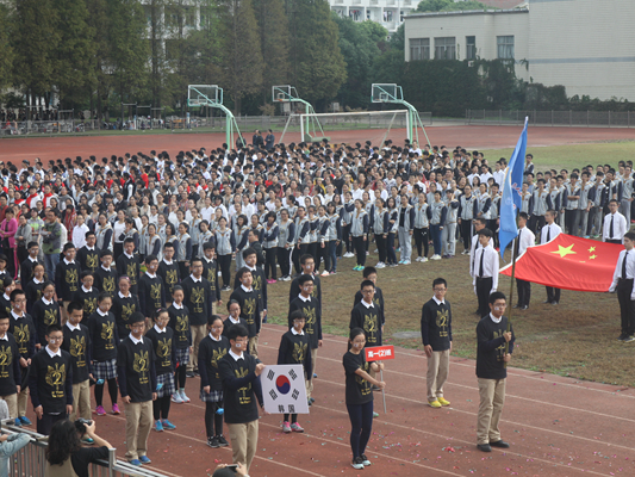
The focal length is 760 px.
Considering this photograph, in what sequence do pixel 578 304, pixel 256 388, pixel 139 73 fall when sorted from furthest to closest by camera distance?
pixel 139 73
pixel 578 304
pixel 256 388

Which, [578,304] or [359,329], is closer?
[359,329]

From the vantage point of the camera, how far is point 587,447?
29.4 ft

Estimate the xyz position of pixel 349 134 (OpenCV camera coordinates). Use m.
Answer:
(1.87, -6.06, 44.42)

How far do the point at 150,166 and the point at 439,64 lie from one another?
166 feet

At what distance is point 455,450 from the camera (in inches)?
354

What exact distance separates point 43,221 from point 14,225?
117cm

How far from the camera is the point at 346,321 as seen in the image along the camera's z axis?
48.6 feet

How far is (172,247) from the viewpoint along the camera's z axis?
12.7 meters

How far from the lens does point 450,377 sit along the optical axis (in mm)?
11789

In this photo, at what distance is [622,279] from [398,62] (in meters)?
64.3

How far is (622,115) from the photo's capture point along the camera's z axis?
2368 inches

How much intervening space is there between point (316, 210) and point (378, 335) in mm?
8613

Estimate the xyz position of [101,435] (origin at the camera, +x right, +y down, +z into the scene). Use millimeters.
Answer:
(-2718, 2486, 9665)

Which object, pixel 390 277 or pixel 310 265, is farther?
pixel 390 277

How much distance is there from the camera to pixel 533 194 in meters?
21.3

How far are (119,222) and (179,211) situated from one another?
1324 mm

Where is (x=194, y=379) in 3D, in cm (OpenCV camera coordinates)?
(-190, 219, 1187)

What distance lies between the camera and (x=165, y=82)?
212 ft

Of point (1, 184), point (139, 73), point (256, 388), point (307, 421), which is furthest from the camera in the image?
point (139, 73)

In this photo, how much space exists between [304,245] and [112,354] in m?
8.81

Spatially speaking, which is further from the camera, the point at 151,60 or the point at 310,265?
the point at 151,60

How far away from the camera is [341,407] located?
10614 millimetres
